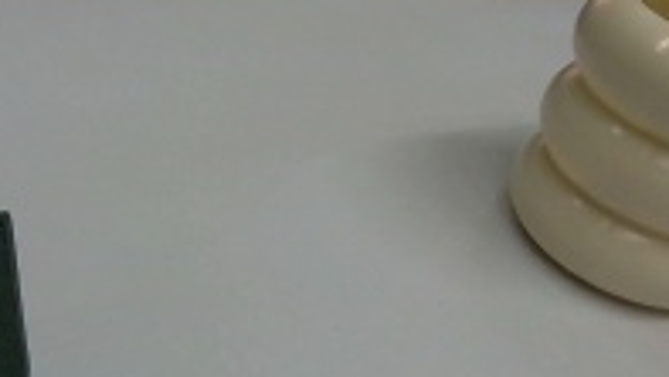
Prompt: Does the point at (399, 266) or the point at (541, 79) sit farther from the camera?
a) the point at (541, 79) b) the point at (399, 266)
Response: a) the point at (541, 79)

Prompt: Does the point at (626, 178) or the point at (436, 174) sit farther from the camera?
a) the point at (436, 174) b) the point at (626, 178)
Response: a) the point at (436, 174)

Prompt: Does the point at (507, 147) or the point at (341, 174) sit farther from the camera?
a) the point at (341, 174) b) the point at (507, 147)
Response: b) the point at (507, 147)

